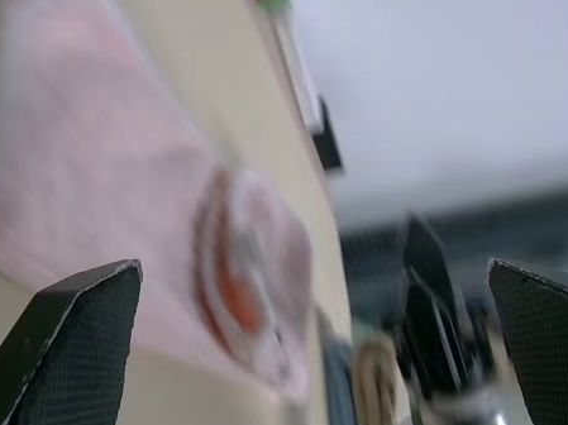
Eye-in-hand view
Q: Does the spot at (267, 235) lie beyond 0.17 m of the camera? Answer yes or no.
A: yes
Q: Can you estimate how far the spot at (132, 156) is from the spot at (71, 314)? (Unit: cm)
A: approx. 13.7 cm
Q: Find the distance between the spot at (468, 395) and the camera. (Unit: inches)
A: approx. 12.4 in
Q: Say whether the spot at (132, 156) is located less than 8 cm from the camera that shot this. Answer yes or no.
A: no
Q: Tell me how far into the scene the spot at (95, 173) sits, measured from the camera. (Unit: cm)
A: approx. 16.5 cm
